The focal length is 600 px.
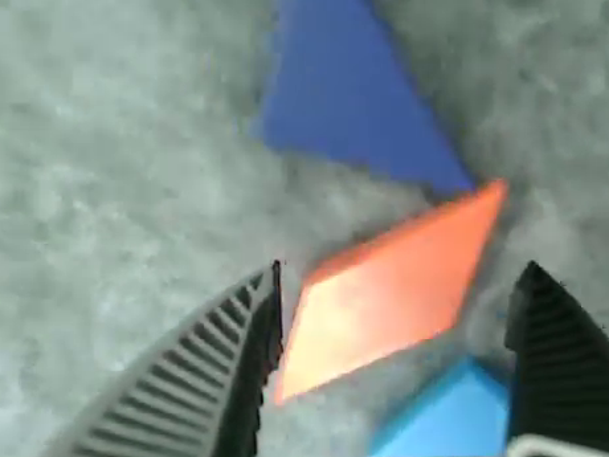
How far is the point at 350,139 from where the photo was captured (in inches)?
4.93

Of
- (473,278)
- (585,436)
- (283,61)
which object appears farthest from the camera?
(473,278)

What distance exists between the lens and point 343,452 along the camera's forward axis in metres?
0.160

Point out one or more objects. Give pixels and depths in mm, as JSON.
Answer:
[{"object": "light blue triangle", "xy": [448, 421], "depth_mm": 147}, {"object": "dark blue triangle", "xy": [340, 82], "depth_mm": 120}, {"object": "orange parallelogram", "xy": [388, 289], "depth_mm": 132}]

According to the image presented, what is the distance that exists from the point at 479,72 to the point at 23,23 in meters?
0.098

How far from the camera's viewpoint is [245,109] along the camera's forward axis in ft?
0.434

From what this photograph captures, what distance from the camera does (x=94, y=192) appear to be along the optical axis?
142mm

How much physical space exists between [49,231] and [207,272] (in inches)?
1.48

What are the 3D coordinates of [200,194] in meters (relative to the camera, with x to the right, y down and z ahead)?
(-0.024, -0.008, 0.140)

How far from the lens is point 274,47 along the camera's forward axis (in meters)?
0.127

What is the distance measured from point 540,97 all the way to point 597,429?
0.072 m

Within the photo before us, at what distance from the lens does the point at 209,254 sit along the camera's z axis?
144 millimetres

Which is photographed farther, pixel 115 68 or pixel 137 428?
pixel 115 68

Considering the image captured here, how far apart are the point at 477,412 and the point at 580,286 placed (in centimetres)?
3.9

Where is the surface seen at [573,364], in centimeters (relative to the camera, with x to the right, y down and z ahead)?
(4.3, 2.2, 9.4)

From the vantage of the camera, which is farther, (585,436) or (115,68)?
(115,68)

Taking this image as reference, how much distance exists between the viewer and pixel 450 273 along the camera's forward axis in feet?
0.424

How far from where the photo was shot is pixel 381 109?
0.398ft
